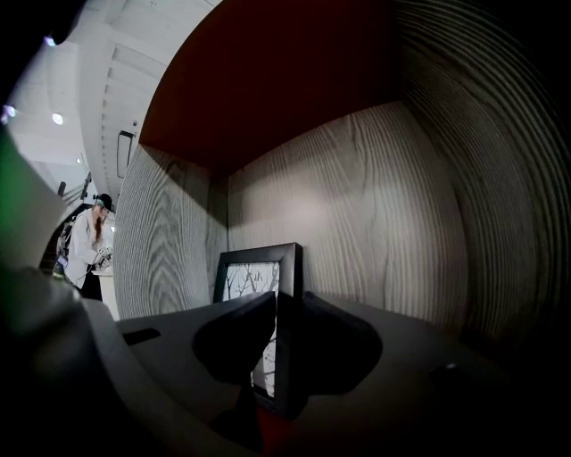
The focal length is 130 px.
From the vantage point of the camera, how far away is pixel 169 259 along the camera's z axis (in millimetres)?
111

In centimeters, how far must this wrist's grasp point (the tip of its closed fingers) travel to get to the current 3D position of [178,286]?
11.0

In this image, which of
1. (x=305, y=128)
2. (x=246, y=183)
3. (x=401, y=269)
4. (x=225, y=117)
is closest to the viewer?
(x=401, y=269)

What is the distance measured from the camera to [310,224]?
0.377 ft

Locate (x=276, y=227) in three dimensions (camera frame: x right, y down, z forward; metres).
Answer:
(-0.013, 0.000, 0.134)

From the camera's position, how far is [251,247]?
0.149 m

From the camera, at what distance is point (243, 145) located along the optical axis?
0.452ft

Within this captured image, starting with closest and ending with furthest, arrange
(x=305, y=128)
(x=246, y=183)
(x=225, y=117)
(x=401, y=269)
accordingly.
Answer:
(x=401, y=269), (x=225, y=117), (x=305, y=128), (x=246, y=183)

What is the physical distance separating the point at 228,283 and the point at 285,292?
0.231ft

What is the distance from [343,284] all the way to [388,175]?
90mm

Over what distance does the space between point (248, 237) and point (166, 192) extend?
108mm

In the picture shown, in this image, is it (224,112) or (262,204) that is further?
(262,204)

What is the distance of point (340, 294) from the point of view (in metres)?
0.095

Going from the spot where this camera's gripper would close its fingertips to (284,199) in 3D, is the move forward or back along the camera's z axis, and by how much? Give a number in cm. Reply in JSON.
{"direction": "forward", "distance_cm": 2.7}

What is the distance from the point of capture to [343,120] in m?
0.107

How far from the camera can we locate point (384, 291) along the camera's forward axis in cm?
7.7

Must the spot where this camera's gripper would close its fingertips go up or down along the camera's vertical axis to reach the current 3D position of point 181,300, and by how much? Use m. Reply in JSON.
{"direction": "down", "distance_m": 0.025}

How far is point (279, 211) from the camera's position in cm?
13.4

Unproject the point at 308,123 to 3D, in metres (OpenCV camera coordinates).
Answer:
(0.020, -0.106, 0.117)

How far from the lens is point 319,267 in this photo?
0.105 m

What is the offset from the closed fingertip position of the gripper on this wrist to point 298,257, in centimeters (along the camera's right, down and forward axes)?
(1.5, -2.7, 1.0)

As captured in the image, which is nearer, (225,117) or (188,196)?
(225,117)

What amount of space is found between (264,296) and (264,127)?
0.507 feet

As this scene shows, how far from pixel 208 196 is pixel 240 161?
0.211ft

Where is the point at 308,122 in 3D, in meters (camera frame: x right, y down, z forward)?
(0.020, -0.106, 0.116)

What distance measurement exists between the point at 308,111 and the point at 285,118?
0.073ft

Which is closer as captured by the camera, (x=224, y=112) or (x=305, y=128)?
(x=224, y=112)
